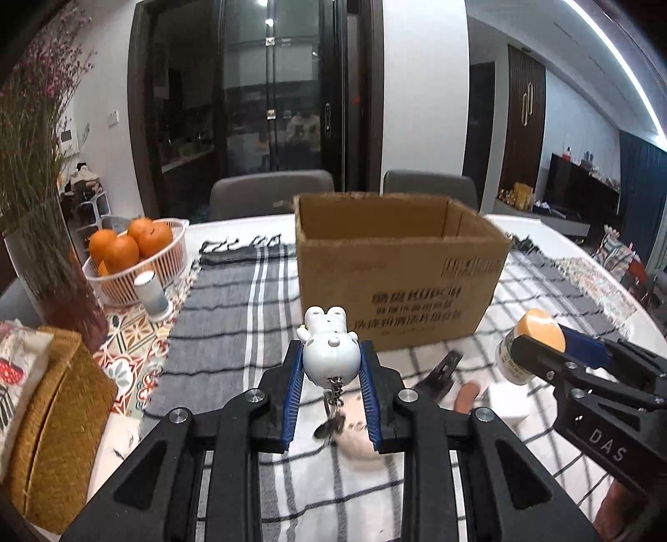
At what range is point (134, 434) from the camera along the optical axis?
188 mm

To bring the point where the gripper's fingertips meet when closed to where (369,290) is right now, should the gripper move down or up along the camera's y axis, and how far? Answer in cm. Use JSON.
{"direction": "up", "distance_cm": 2.8}

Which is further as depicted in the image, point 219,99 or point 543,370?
point 219,99

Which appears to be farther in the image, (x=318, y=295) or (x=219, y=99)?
(x=219, y=99)

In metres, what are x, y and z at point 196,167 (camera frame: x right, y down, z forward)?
(-1.291, -1.117, 2.041)

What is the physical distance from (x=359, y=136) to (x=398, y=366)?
155.0 cm

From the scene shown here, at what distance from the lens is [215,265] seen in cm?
47.1

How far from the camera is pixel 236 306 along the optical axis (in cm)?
37.2

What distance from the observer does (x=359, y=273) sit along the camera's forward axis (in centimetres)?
22.7

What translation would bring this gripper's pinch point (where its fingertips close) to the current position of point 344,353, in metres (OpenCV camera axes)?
(0.006, -0.008, -0.033)

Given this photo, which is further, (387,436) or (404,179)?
(404,179)

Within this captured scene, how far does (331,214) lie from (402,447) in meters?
0.31

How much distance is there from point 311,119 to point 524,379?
62.77 inches

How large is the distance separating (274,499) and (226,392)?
0.428 feet

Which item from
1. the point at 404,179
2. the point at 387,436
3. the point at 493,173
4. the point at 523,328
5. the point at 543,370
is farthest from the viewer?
the point at 493,173

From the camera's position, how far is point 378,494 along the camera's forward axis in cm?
16.5

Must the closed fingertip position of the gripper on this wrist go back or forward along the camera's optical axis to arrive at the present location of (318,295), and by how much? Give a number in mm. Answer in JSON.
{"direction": "forward", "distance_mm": 107}

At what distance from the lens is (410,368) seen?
281 millimetres

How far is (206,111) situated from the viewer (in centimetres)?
252.3

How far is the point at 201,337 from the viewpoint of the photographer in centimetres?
31.8

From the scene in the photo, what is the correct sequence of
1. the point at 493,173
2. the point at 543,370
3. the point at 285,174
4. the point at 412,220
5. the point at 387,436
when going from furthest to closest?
the point at 493,173 > the point at 285,174 > the point at 412,220 > the point at 543,370 > the point at 387,436

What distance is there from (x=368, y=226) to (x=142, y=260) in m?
0.39

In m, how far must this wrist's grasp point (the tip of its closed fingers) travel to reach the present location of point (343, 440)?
0.11

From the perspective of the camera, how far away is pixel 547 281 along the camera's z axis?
424 mm

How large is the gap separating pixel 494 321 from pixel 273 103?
5.045 ft

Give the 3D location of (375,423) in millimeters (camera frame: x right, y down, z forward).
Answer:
(14, 44, 71)

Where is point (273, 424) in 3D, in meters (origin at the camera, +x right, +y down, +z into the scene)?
(-0.017, 0.042, 0.067)
